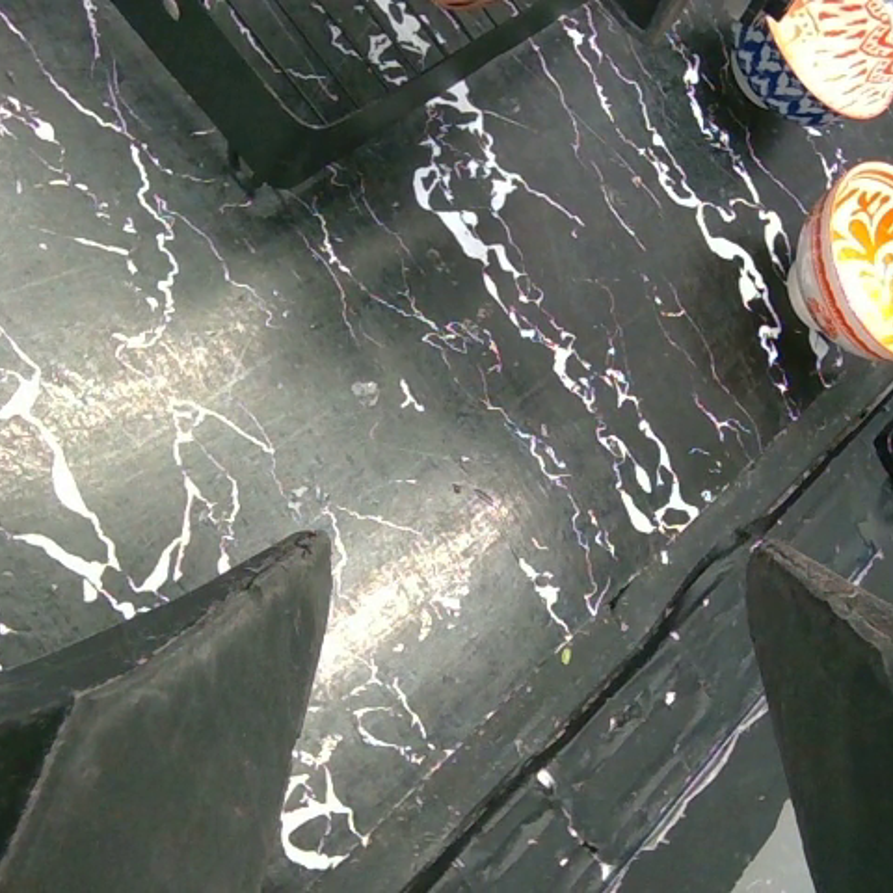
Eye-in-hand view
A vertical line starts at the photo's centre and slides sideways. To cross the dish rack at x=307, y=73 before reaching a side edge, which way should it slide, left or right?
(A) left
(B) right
A
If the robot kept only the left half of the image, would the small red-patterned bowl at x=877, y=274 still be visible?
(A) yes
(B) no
B
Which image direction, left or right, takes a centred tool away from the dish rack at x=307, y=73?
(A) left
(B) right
B
